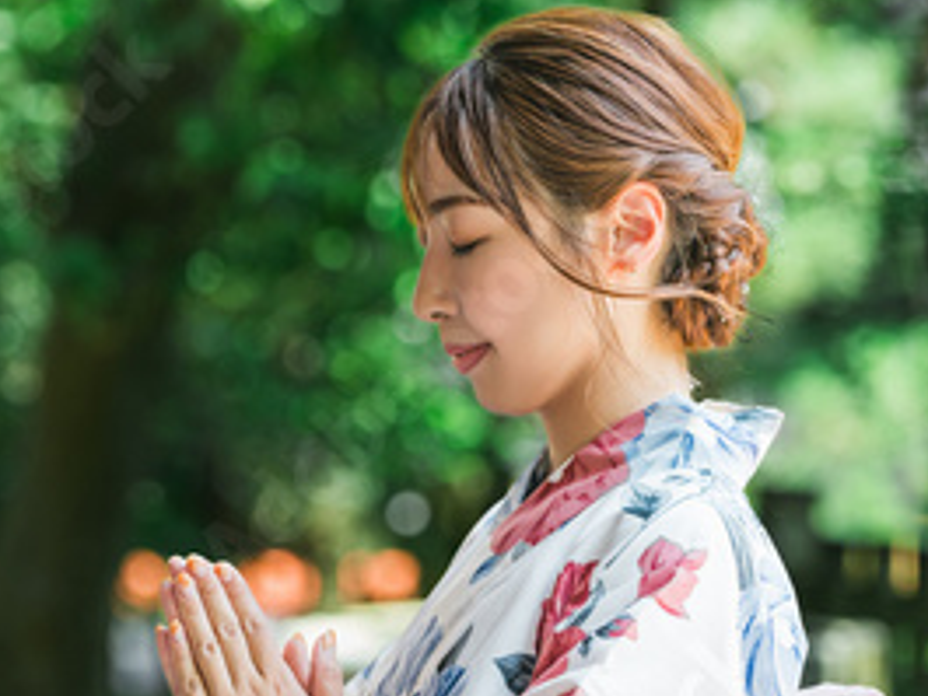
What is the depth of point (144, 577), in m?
6.605
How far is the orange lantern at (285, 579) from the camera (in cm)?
720.1
